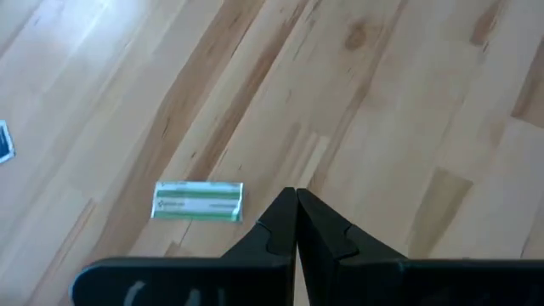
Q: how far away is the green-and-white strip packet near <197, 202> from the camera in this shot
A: The depth is 26.2 cm.
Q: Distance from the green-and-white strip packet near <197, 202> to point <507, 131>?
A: About 28.6 cm, straight-line.
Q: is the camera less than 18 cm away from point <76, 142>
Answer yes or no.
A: No.
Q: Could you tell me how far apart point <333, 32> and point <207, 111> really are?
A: My estimate is 15.3 cm.
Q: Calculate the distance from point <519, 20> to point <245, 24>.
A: Best guess: 26.7 cm.
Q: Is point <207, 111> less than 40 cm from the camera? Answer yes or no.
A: Yes.
